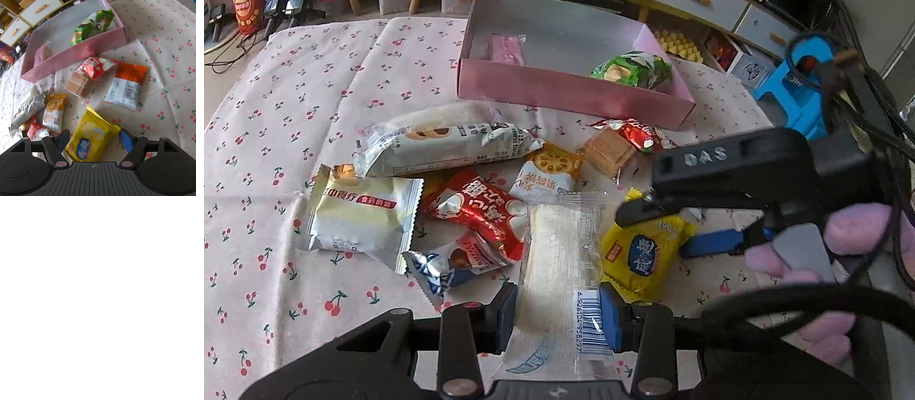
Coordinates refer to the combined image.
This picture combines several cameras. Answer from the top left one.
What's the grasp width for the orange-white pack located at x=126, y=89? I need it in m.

0.043

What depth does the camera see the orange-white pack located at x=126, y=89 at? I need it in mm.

161

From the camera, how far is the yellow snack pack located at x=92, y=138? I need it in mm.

133

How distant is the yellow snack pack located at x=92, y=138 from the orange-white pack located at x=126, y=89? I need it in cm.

8.6

